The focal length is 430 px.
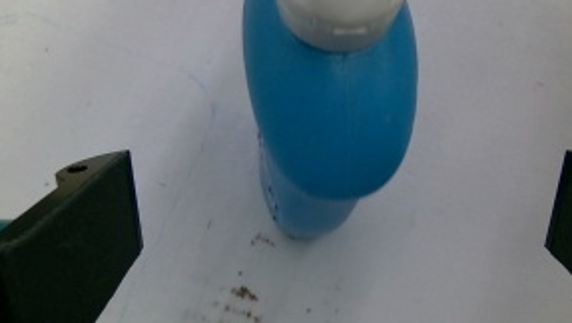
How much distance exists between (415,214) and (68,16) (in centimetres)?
27.3

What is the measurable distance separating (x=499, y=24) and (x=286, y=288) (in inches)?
9.79

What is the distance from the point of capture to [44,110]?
0.286m

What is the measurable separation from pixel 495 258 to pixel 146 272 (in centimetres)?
21.7

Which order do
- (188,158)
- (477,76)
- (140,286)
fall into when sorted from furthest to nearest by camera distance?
(477,76)
(188,158)
(140,286)

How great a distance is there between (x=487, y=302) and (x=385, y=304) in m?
0.064

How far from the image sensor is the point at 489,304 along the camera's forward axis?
0.263 metres

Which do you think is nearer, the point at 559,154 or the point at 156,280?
the point at 156,280

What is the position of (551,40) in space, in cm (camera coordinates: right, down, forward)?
(20.2, -9.2, 31.7)

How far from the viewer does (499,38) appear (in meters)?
0.315

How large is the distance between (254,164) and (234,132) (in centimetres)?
2.6

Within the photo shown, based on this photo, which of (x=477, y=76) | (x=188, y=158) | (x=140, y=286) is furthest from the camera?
(x=477, y=76)

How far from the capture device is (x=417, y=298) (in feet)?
0.859

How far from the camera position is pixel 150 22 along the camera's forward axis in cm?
30.6

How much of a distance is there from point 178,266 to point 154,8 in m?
0.180

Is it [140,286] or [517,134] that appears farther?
[517,134]

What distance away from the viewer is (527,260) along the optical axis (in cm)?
27.1

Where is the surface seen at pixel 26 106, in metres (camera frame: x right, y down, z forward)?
(-0.168, -0.036, 0.286)

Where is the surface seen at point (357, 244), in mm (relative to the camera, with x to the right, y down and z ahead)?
(45, 52, 269)

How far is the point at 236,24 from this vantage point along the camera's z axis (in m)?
0.308

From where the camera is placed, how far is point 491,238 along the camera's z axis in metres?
0.274

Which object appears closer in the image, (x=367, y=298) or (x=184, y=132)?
(x=367, y=298)

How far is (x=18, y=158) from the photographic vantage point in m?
0.277
